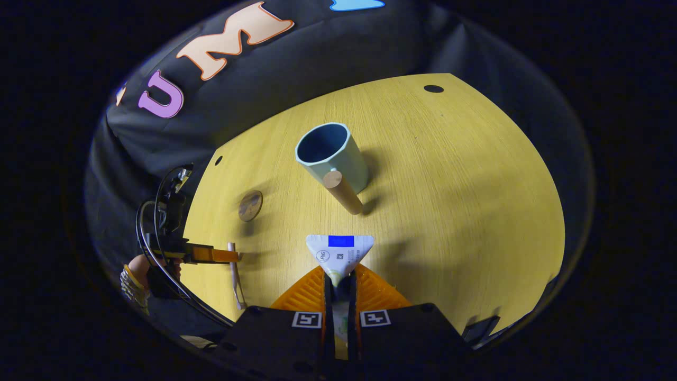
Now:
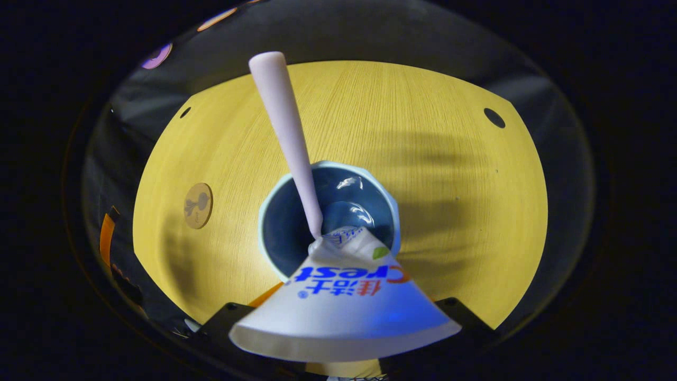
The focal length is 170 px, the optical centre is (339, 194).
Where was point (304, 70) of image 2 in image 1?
[302, 109]
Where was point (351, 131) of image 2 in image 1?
hidden
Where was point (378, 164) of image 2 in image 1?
[361, 141]
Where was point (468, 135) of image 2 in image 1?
[414, 106]
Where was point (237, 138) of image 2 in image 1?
[273, 157]
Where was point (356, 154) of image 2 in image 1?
hidden
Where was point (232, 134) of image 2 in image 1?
[269, 156]
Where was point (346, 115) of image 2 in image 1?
hidden
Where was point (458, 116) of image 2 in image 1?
[404, 99]
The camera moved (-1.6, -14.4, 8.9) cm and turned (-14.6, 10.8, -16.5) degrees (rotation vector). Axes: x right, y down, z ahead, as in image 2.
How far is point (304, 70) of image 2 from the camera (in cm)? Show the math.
In image 1: (302, 109)
Lens distortion: too large to triangulate
Depth ~ 26.1 cm
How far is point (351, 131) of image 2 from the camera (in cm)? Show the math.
In image 1: hidden, so can't triangulate
Depth ~ 21.0 cm
